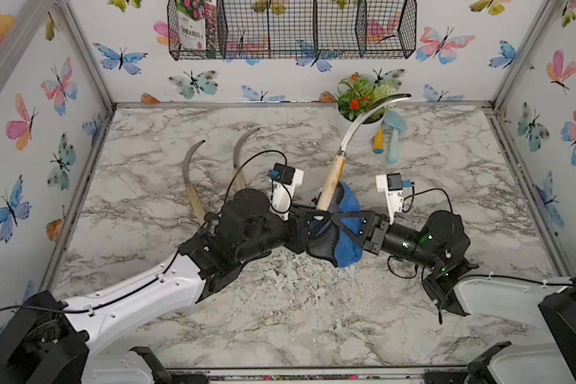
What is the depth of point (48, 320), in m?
0.464
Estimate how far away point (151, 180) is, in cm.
106.2
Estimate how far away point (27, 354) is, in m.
0.454
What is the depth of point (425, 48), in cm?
113.4
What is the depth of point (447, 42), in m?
1.115
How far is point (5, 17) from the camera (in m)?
0.837
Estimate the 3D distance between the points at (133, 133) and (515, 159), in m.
1.087
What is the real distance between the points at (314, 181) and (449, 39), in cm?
62.4
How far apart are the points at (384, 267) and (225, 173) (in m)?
0.455
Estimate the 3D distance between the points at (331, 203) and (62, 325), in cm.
46.1
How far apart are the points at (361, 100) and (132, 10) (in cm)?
62.0
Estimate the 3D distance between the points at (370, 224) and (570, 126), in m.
0.597
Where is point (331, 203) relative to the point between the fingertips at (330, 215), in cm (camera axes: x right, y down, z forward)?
0.2, -2.5, -0.9
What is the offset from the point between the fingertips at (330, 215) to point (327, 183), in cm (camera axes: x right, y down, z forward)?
-0.6, -6.0, 0.1
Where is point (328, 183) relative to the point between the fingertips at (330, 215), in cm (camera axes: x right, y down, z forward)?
-0.4, -6.1, 0.0
